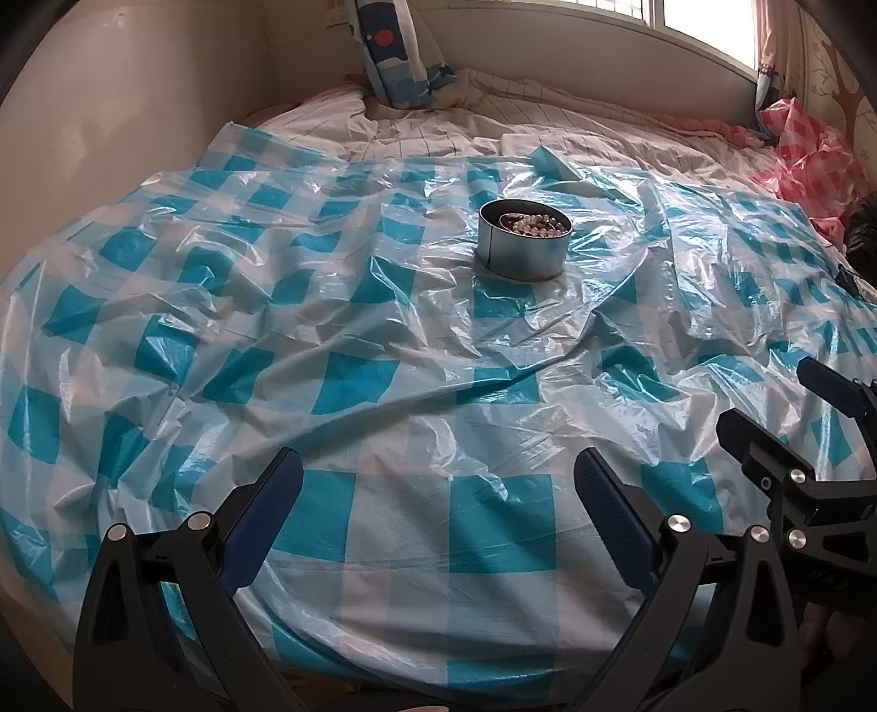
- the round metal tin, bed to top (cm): 3.5
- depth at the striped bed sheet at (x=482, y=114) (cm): 82.4
